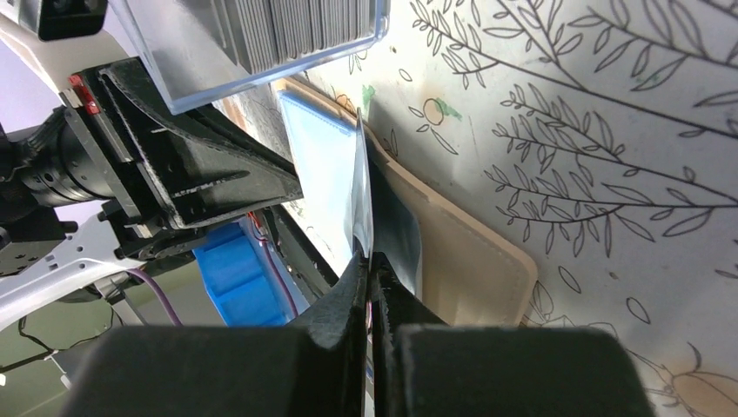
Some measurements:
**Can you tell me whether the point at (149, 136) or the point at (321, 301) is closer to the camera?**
the point at (321, 301)

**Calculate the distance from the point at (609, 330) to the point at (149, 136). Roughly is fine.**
235 mm

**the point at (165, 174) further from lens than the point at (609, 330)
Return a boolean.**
true

